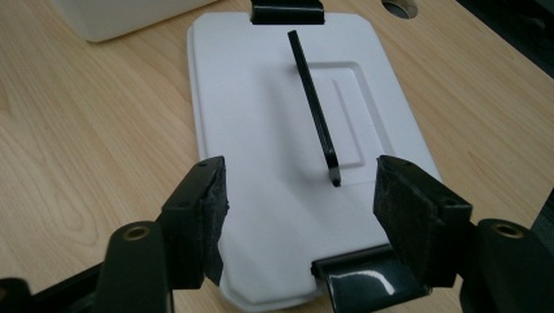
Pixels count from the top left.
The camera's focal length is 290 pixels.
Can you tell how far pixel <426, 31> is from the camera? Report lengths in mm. From the lens, pixel <426, 31> is about 334 millimetres away.
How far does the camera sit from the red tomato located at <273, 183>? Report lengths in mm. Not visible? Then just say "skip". skip
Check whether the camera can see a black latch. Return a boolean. True
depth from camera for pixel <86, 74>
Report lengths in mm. Seen from the camera, pixel <86, 74> lies at a depth of 226 millimetres.
